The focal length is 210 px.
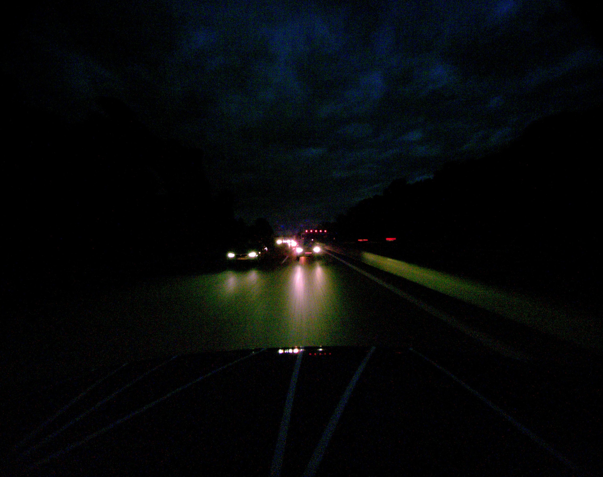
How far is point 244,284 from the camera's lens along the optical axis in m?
7.95

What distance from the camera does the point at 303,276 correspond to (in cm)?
941

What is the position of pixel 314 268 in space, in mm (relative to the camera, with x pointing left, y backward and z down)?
(-642, -11591, 1526)

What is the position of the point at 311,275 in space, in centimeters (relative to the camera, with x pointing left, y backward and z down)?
(-41, -945, 155)

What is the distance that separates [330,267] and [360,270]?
174 cm

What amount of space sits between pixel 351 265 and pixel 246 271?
5.91m

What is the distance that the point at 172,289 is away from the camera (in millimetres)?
7605

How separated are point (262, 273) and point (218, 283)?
254cm

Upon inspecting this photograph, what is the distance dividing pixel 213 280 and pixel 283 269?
3.88m

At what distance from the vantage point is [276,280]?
8.71 meters

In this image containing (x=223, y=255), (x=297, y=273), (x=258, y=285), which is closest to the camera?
(x=258, y=285)

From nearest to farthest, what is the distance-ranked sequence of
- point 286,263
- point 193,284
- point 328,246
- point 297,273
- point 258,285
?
point 258,285 < point 193,284 < point 297,273 < point 286,263 < point 328,246

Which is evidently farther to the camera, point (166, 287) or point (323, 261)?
point (323, 261)

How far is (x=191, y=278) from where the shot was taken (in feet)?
31.9

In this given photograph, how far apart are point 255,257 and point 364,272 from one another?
22.0 ft

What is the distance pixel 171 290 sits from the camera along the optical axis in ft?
24.0

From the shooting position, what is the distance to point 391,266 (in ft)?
29.0

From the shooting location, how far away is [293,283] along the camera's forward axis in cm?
799

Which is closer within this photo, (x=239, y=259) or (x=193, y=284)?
(x=193, y=284)

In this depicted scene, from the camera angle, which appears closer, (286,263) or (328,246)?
(286,263)

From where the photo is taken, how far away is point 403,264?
785 cm

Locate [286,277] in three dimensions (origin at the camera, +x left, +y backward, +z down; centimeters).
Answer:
(72, -932, 160)

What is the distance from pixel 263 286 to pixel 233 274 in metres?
3.51
